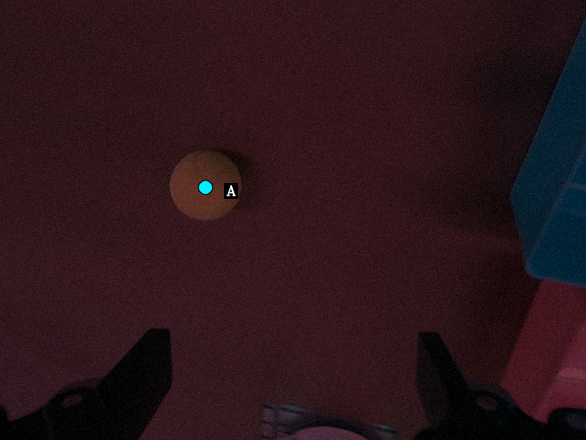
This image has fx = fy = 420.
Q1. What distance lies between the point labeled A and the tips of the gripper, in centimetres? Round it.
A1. 24 cm

